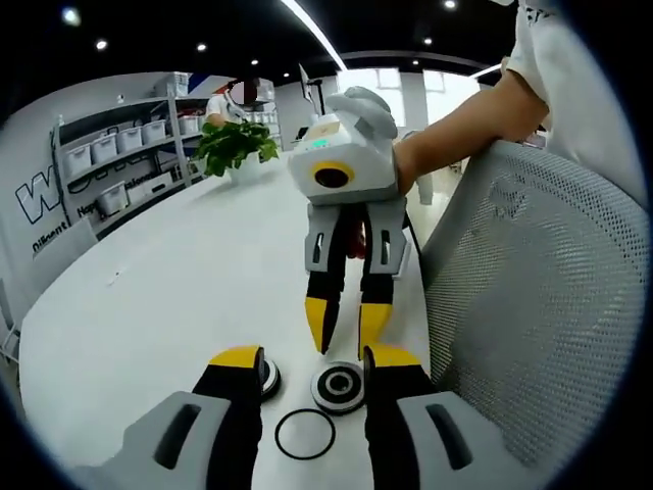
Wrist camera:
- The surface at column 286, row 127 and the surface at column 174, row 108: which one is nearer to the camera?
- The surface at column 174, row 108
- I'm wondering how far the surface at column 329, row 212 is from the surface at column 145, row 235.
- Approximately 0.66 meters
- Which is farther from the spot the photo was taken from, the surface at column 197, row 181 or the surface at column 329, row 212?
- The surface at column 197, row 181
- Of the surface at column 145, row 235 and the surface at column 444, row 348, which sits deeper in the scene?
- The surface at column 145, row 235
- Can you tell how far the surface at column 339, row 78 is from the camera?
- Approximately 4.22 meters
